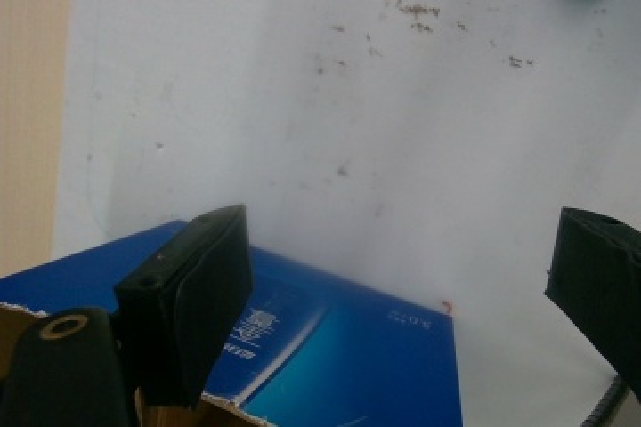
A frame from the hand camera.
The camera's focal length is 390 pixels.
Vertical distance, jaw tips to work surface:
0.183 m
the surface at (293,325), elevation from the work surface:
0.087 m
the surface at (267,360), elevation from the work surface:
0.124 m
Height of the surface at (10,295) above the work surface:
0.147 m
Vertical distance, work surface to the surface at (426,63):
0.000 m
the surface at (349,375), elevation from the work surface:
0.113 m
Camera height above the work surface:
0.292 m
